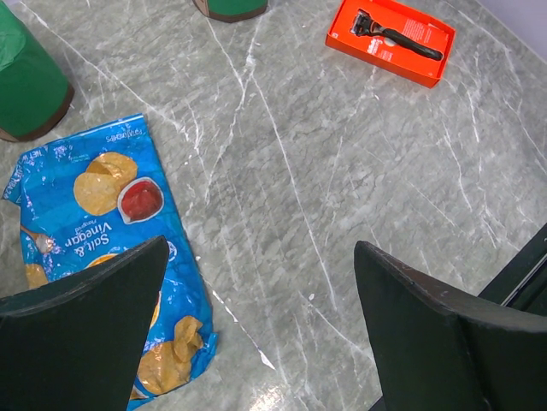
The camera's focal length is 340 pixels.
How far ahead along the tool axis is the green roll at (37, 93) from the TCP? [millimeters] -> 252 mm
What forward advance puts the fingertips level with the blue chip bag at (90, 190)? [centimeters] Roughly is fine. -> 18 cm
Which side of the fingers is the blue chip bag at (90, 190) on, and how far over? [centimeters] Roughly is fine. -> 21 cm to the left
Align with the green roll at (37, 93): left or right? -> left
